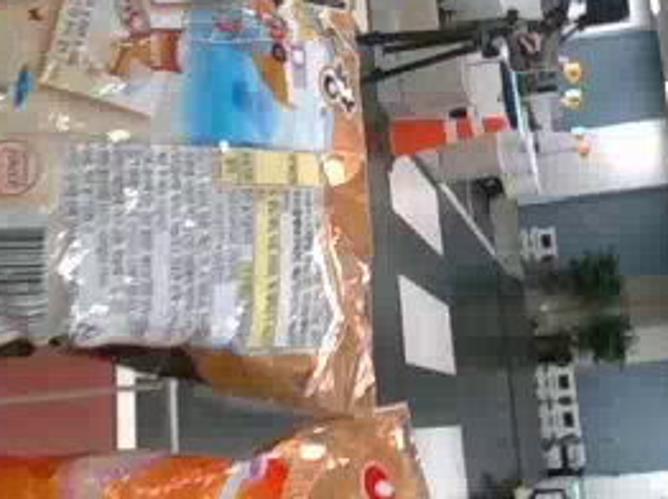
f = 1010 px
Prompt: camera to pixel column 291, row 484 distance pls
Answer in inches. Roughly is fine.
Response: About 12 in.

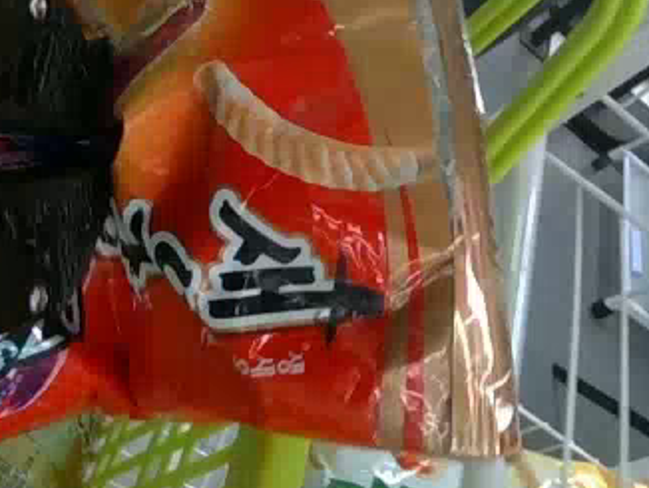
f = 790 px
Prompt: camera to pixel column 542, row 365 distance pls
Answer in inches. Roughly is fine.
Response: About 74 in.

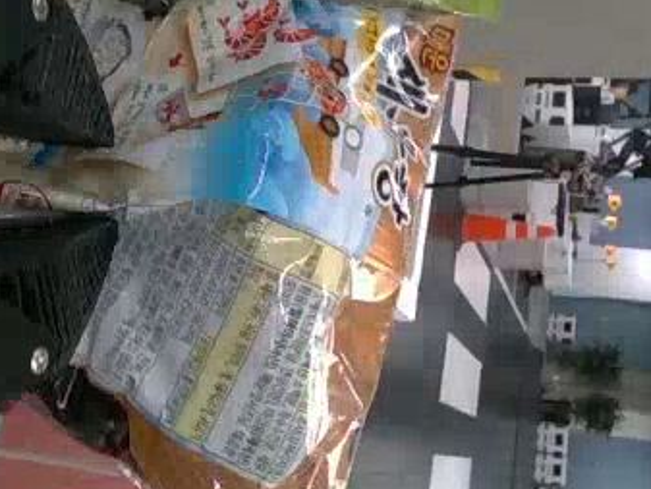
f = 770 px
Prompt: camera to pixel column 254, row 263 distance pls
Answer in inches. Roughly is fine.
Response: About 7 in.

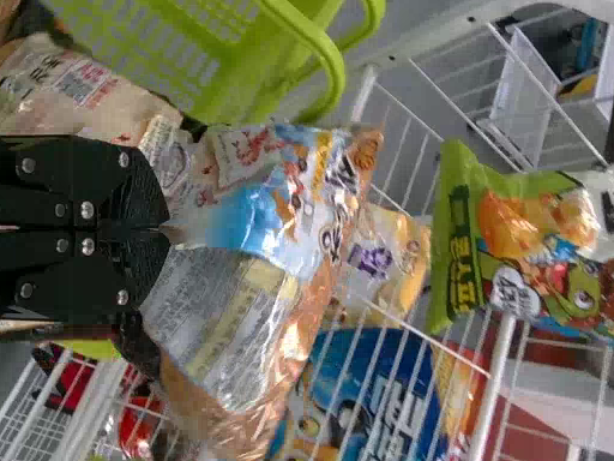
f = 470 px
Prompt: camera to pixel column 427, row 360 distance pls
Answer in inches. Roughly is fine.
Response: About 18 in.

